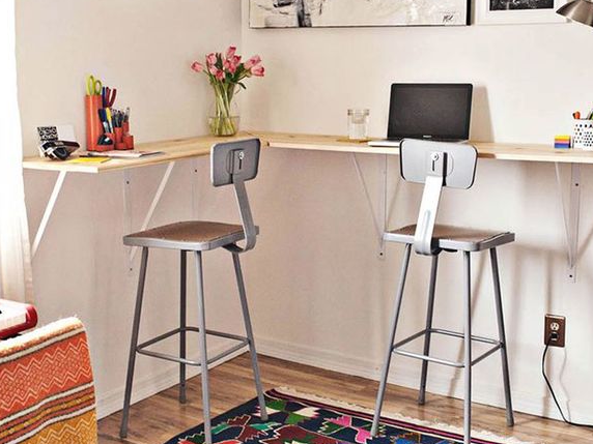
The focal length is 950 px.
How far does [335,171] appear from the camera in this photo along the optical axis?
393 cm

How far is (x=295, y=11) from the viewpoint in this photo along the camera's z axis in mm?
3903

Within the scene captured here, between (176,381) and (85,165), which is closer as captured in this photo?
(85,165)

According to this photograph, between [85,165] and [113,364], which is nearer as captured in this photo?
[85,165]

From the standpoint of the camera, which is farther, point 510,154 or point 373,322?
point 373,322

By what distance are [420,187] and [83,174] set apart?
4.23 ft

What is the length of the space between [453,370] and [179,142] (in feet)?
4.62

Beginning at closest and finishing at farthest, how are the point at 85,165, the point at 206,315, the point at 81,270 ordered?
the point at 85,165
the point at 81,270
the point at 206,315

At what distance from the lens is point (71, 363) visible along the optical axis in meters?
2.34

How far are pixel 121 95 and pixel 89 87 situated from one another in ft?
0.68

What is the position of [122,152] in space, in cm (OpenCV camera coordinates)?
(-59, -24, 324)

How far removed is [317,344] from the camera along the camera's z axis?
412cm

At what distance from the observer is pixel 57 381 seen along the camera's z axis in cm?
231

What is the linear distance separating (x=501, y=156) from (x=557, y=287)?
657 mm

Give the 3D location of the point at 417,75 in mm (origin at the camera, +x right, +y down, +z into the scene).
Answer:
(466, -569, 3664)

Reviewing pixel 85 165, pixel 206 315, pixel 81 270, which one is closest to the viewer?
pixel 85 165

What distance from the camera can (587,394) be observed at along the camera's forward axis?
3.48m

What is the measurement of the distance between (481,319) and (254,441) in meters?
1.01

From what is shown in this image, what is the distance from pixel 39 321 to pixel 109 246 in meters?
0.41

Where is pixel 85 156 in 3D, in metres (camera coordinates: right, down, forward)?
(-0.70, -0.22, 3.15)

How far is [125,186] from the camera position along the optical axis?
3.59 m

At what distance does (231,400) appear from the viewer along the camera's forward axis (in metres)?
3.73

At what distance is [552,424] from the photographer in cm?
349
